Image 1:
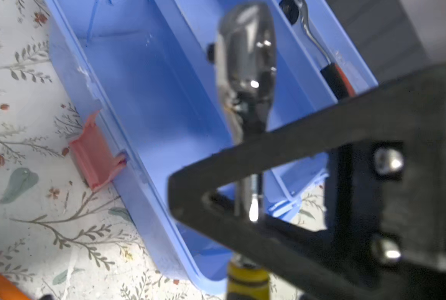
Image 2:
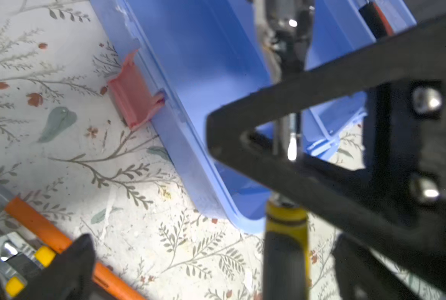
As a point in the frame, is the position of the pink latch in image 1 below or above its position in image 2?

below

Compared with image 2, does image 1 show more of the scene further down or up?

up

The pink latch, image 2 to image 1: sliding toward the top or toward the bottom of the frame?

toward the bottom

